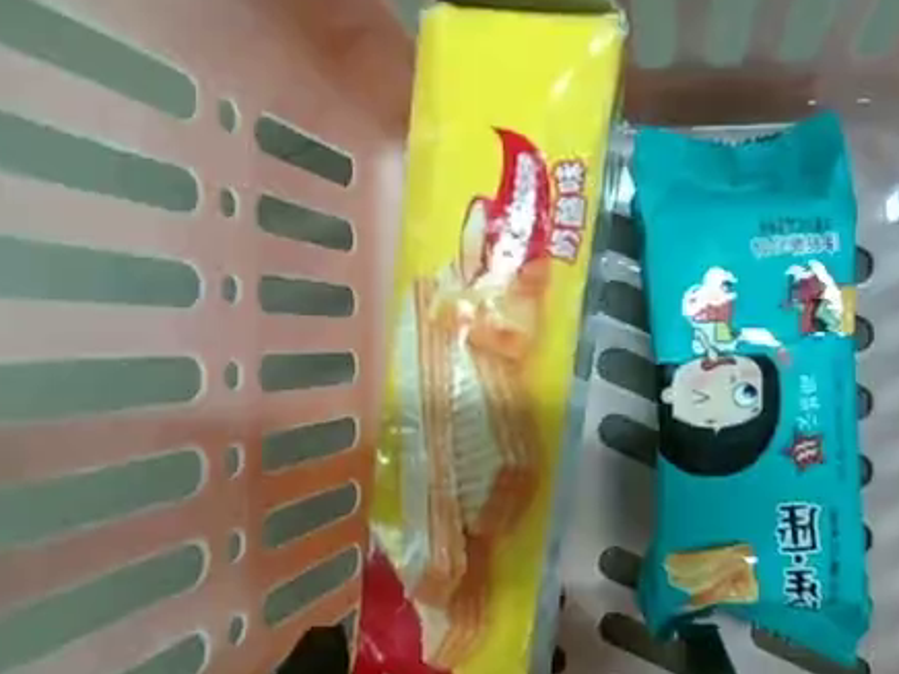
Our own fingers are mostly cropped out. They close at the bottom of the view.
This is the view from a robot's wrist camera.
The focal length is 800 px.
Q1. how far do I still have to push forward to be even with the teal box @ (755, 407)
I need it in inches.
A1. 1.1

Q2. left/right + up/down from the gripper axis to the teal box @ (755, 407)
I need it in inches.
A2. 2.0 right and 1.7 up

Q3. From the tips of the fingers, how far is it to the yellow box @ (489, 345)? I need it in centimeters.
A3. 6.6

